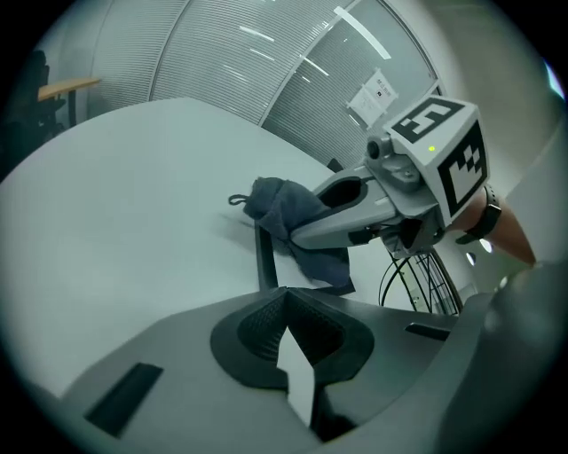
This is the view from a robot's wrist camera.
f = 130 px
How far does the spot at column 390, row 129 sit from the cloth near column 284, row 212? Answer in a sentence. Measured in 3D, the distance from the cloth near column 284, row 212 to the spot at column 390, row 129 is 0.132 meters.
Work out how far the spot at column 303, row 157 is from the spot at column 198, row 121. Answer in a sentence. Taking depth into account, the spot at column 303, row 157 and the spot at column 198, row 121 are 0.461 meters apart.
Camera-wise, the spot at column 292, row 290 or the spot at column 327, row 136, which is closer? Answer in a sentence. Between the spot at column 292, row 290 and the spot at column 327, row 136, the one that comes first in depth is the spot at column 292, row 290.
Work out how far the spot at column 292, row 290 is from the spot at column 258, row 104. Answer in a sentence. The 3D distance between the spot at column 292, row 290 and the spot at column 258, row 104 comes to 1.321 meters.
Quick one: depth of the cloth near column 284, row 212? Answer in a sentence. The cloth near column 284, row 212 has a depth from the camera of 0.125 meters.
Nearer to camera: the spot at column 303, row 157, or the spot at column 205, row 267? Answer in a sentence. In the comparison between the spot at column 303, row 157 and the spot at column 205, row 267, the closer to the camera is the spot at column 205, row 267.
In this picture, how far from the camera is the spot at column 258, row 104? Answer in a sentence. From the lens, the spot at column 258, row 104 is about 0.873 meters away.
Is the spot at column 390, row 129 less than 0.2 meters away from where the picture was taken? (Y/N) Y
